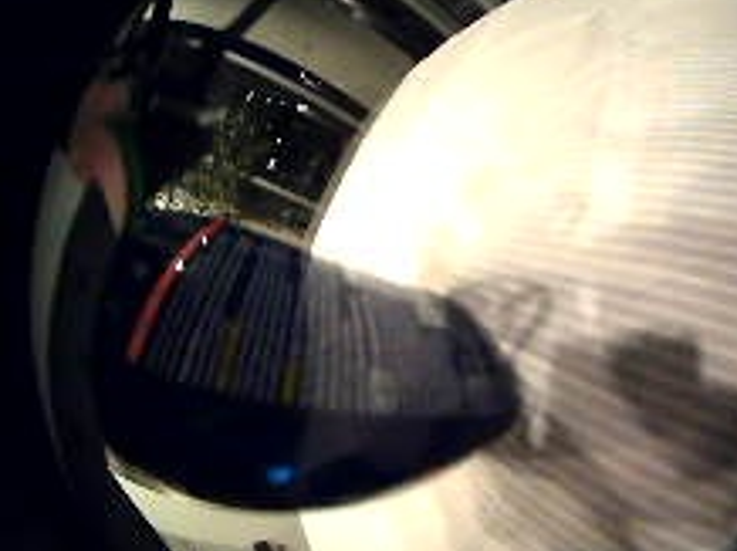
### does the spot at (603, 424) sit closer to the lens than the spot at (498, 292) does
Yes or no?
Yes.

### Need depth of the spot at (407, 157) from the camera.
About 27.8 centimeters.

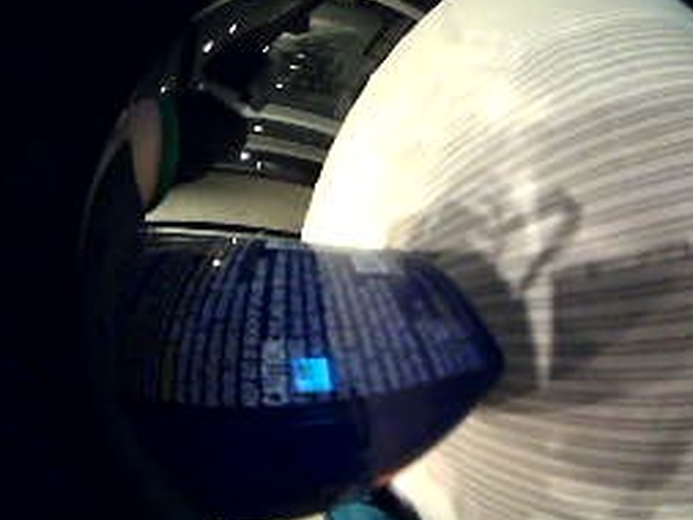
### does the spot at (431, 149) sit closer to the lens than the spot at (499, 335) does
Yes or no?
No.

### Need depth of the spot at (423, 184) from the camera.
About 9.7 centimeters.

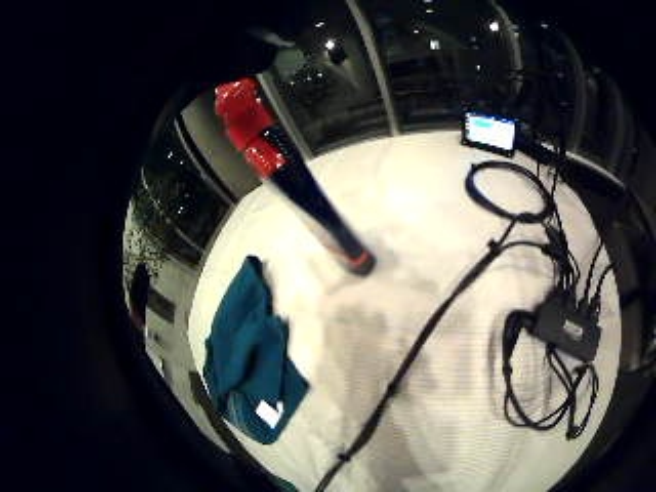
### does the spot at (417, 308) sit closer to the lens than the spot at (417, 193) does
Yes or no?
Yes.

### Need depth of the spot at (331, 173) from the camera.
About 39.8 centimeters.

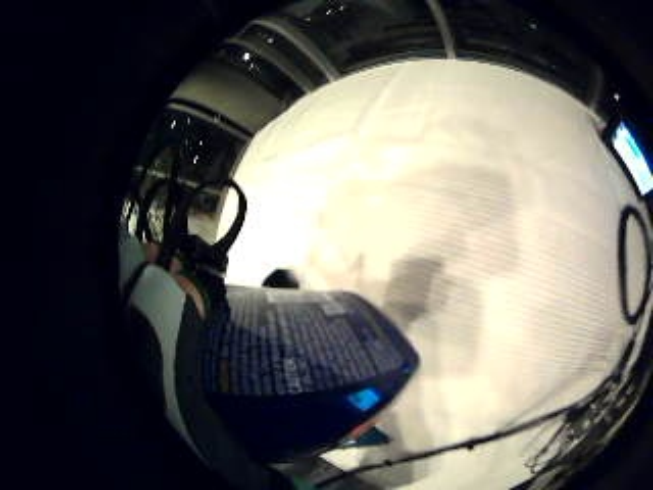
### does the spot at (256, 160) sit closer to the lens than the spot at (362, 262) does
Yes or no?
No.

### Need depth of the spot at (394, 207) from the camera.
About 15.1 centimeters.

